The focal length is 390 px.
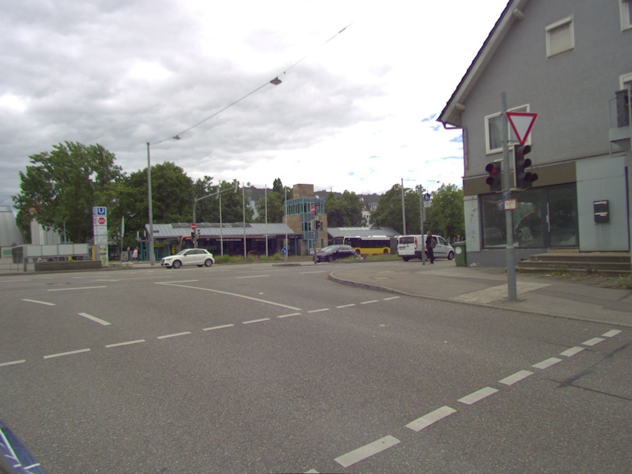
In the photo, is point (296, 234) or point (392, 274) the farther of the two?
point (296, 234)

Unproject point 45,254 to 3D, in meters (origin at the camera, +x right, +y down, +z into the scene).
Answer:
(-20.28, 1.27, 29.32)

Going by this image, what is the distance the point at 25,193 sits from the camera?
65.9 metres

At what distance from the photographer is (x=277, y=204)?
79.8 meters

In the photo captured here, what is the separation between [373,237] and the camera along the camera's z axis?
61891 mm

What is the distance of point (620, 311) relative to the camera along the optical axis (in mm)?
6491

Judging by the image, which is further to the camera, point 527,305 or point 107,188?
point 107,188

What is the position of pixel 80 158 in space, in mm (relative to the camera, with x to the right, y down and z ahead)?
(-40212, -13042, 66831)

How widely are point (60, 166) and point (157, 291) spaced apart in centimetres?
7559

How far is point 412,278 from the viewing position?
11126 mm

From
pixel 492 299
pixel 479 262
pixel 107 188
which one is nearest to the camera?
pixel 492 299

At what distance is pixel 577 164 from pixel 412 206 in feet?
203

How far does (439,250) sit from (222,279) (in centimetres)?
1992

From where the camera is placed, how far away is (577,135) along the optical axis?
1312 cm

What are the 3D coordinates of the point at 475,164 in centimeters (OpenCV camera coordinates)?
(643, -282, 1591)

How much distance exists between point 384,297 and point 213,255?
23.9 meters

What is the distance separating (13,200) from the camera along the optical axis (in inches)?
2537

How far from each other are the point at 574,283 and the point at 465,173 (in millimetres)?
7739

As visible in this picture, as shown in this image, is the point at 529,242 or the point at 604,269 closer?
the point at 604,269

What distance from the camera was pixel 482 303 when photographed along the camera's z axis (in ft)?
25.5

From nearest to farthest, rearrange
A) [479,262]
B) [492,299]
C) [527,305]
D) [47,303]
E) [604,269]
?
[527,305]
[492,299]
[47,303]
[604,269]
[479,262]

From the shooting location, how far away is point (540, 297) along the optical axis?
25.9 feet

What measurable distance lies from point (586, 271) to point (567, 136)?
4.77 metres
